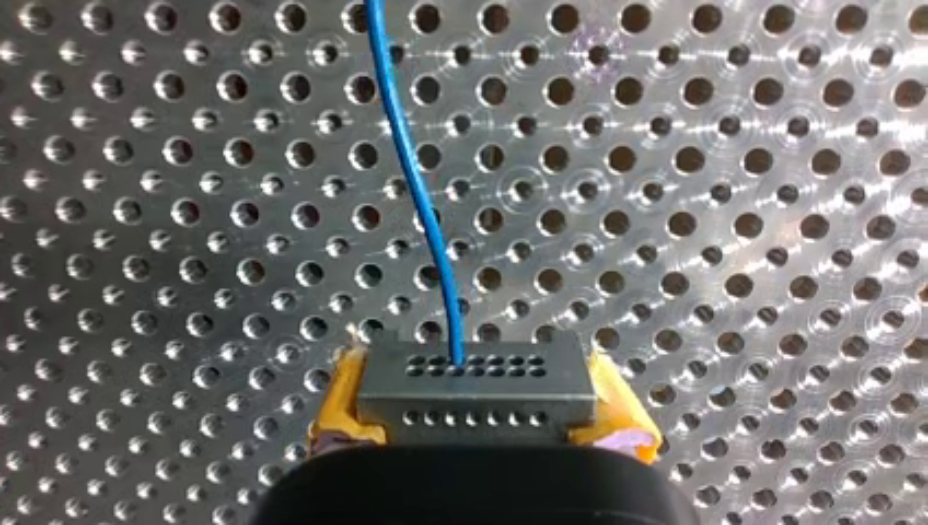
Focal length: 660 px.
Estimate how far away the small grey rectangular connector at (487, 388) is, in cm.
11.5
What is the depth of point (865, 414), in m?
0.225
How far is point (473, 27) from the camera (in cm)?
19.4
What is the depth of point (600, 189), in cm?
20.7
